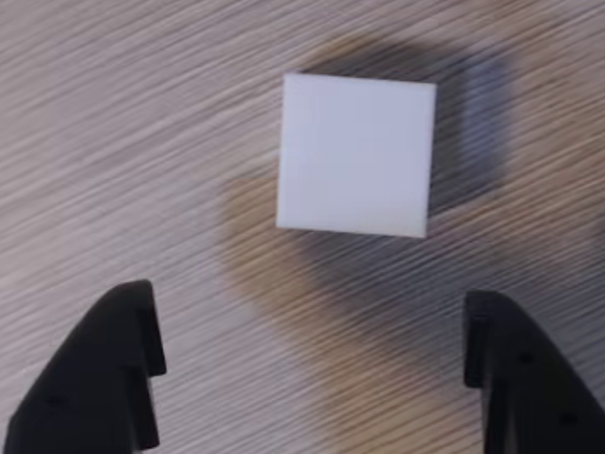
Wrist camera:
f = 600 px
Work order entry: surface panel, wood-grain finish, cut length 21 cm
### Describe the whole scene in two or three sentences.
A plain white block with a square face sits on a wood-grain surface, seen from above. The two black fingers of an open gripper reach in from the bottom corners, and soft shadows fall across the right side of the surface.

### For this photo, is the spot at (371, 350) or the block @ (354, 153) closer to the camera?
The block @ (354, 153) sits closer.

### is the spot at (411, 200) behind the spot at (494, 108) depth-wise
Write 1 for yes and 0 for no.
0

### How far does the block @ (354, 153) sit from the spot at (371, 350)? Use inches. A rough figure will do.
Roughly 2 inches in a straight line.

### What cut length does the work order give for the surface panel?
21 cm

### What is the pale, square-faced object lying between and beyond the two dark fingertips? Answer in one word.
Block

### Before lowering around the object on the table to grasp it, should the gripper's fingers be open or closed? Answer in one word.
Open

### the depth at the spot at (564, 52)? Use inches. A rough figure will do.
Close to 6 inches.

